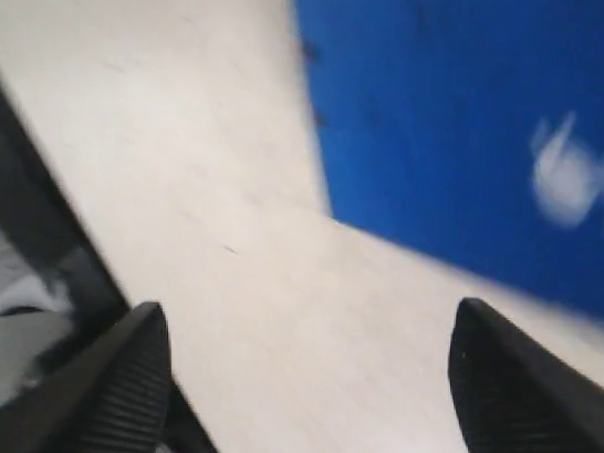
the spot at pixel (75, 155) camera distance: 11.7 in
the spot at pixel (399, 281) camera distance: 7.0 in
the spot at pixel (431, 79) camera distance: 5.8 in
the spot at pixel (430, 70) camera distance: 5.8 in
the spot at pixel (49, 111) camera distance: 11.9 in
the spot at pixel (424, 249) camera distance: 6.6 in
